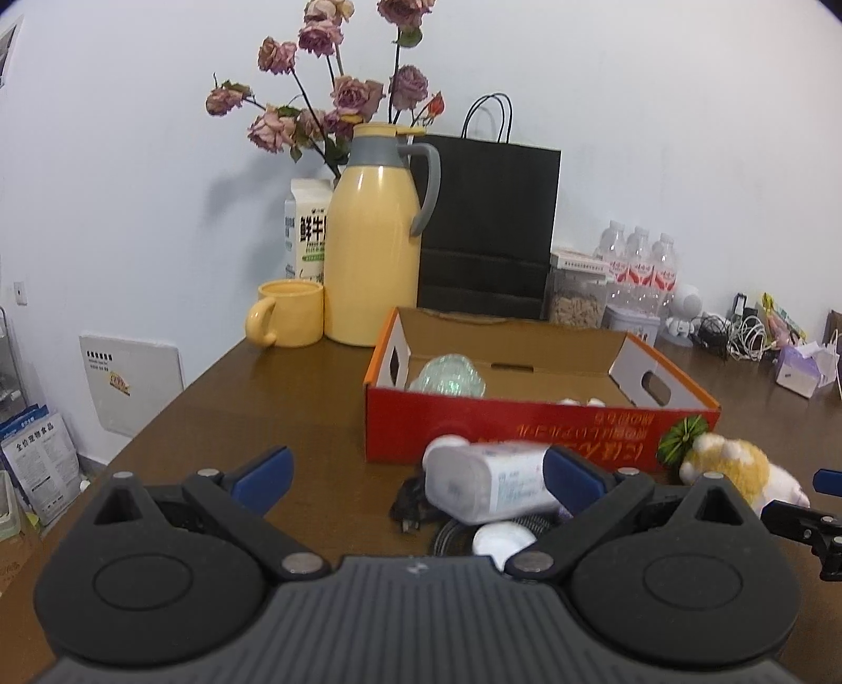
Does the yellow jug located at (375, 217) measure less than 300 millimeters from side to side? yep
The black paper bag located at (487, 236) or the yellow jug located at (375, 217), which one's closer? the yellow jug
